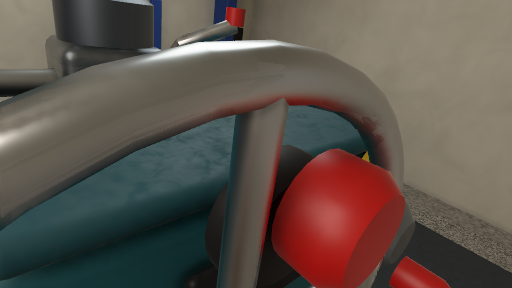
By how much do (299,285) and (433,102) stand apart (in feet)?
10.674

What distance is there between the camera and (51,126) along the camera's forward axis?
0.112 m

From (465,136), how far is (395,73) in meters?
1.034

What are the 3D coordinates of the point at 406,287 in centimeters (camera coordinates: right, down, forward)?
(23.3, 22.2, 46.1)

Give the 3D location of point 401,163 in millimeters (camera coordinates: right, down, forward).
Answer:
(189, 25, 388)

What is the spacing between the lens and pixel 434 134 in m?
3.385

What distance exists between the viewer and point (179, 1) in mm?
4324

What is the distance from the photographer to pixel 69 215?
32.5 centimetres

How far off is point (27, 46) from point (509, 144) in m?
5.207

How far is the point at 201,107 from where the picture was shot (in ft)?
0.488

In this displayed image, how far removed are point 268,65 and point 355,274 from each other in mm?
203

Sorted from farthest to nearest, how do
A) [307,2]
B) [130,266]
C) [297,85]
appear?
[307,2], [130,266], [297,85]

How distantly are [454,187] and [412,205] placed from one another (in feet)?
1.764

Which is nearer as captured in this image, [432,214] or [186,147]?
[186,147]

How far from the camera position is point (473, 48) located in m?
2.989

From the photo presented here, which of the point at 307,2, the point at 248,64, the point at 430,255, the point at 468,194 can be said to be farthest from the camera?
the point at 307,2

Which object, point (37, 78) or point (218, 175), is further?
point (37, 78)

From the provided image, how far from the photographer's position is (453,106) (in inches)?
126.03

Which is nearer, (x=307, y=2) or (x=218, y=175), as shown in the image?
(x=218, y=175)

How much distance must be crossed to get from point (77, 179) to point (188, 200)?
0.283m

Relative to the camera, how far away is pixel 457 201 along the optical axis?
10.908 ft

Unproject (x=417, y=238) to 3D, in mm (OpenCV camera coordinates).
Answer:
(1461, 855, 2701)

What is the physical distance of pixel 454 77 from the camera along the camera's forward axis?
10.336 ft
